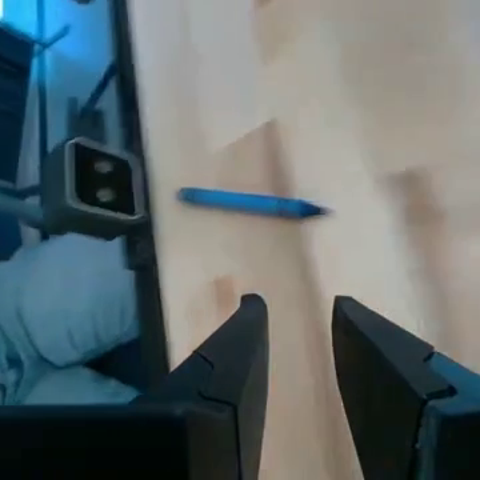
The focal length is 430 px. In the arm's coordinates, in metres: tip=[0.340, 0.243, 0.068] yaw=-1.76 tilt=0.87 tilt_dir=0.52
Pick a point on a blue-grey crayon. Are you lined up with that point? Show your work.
Blue-grey crayon: at (258, 204)
Where the gripper would land, going straight down: (408, 327)
Offset right in the image ≈ -0.068 m
Offset up in the image ≈ 0.062 m
Image right, in the arm's axes = (cos(yaw), sin(yaw)) = (cos(-1.76), sin(-1.76)) = (-0.188, -0.982)
Image up, in the arm's axes = (-sin(yaw), cos(yaw)) = (0.982, -0.188)
Move = offset right · image right + offset up · image up = -0.068 · (-0.188, -0.982) + 0.062 · (0.982, -0.188) = (0.074, 0.055) m
Target = tip + move = (0.340, 0.243) + (0.074, 0.055) = (0.414, 0.298) m
Length of the move = √(0.074² + 0.055²) = 0.092 m
Lined up (within 0.02 m)? 0.092 ≥ 0.02, so no
